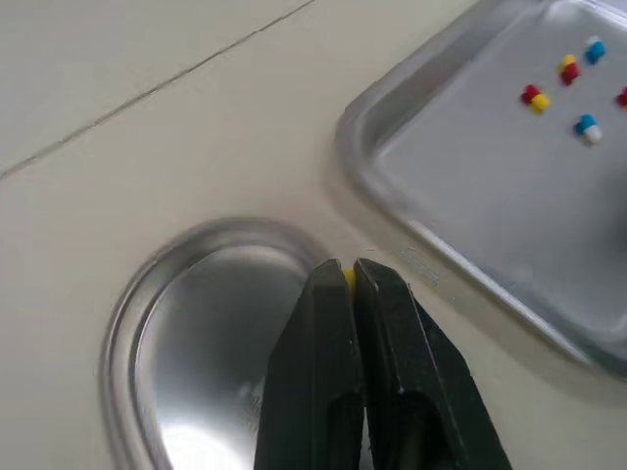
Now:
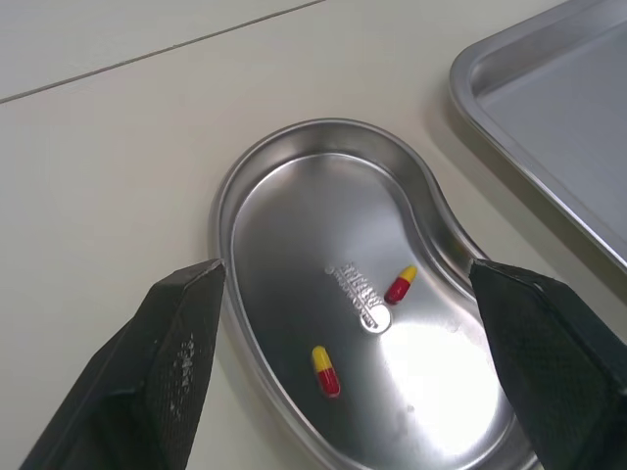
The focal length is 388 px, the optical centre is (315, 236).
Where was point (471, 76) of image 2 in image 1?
[359, 134]
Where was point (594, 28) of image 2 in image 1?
[471, 53]
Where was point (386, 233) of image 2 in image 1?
hidden
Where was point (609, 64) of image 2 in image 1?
[493, 84]
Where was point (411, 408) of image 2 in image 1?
out of view
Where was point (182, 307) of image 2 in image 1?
on the gripper
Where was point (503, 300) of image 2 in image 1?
on the gripper
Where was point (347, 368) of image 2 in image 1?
out of view
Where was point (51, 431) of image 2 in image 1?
on the gripper
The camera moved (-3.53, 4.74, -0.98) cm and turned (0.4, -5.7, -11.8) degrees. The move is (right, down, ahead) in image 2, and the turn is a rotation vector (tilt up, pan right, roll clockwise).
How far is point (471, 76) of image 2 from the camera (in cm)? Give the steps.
Same point in image 1: (359, 134)
Lens distortion: small
Corrected for the turn = (359, 134) rotated by (-0.4, 5.7, 11.8) degrees = (418, 150)
Parallax in y = 150 - 76 = 74 px
Pixels from centre = 150 - 236 = -86 px
Depth = (focal length * move down - pixels from centre * move ahead) / parallax = (388 * 4.74 - (-86) * (-0.98)) / 74 = (1839.12 - 84.28) / 74 = 1754.84 / 74 = 23.7 cm
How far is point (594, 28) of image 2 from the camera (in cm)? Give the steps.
Same point in image 1: (471, 53)
Lens distortion: small
Corrected for the turn = (471, 53) rotated by (-0.4, 5.7, 11.8) degrees = (553, 88)
Parallax in y = 88 - 28 = 60 px
Pixels from centre = 88 - 236 = -148 px
Depth = (focal length * move down - pixels from centre * move ahead) / parallax = (388 * 4.74 - (-148) * (-0.98)) / 60 = (1839.12 - 145.04) / 60 = 1694.08 / 60 = 28.2 cm
